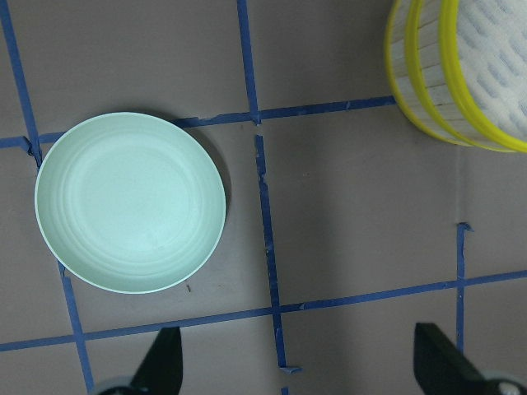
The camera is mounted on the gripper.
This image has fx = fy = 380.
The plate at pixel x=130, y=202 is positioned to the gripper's left.
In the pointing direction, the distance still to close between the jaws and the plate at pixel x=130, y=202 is 0.280 m.
